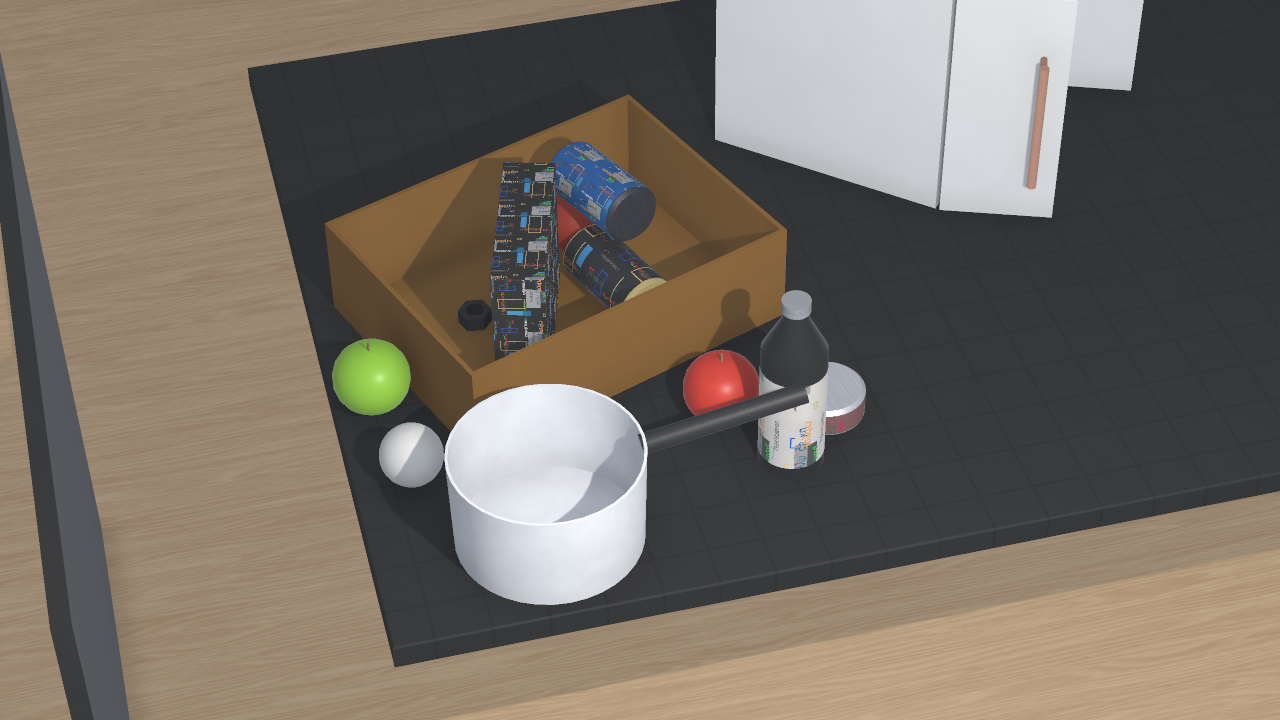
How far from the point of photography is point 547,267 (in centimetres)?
274.7

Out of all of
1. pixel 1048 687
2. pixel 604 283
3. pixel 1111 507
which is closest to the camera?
pixel 1111 507

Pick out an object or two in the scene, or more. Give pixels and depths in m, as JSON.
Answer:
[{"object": "can", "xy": [603, 191], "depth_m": 2.836}, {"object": "ball", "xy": [411, 454], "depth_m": 2.673}]

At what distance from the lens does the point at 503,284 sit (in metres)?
2.711

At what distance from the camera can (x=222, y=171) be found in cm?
432.4

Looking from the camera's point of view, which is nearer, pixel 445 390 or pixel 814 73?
pixel 445 390

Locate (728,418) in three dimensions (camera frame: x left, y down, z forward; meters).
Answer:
(-0.088, 0.058, 2.607)

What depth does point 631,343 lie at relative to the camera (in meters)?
2.786

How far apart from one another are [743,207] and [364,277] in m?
0.421

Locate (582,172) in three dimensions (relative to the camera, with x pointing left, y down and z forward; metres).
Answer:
(0.063, -0.204, 2.864)

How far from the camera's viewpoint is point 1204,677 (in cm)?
349.7

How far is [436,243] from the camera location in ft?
9.714

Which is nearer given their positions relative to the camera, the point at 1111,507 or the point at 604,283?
the point at 1111,507

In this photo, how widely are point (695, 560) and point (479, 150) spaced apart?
71.6 cm

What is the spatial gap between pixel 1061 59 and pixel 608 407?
0.660 meters

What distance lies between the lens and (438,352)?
8.916ft

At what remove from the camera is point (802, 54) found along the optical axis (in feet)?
9.846

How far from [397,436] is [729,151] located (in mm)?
657
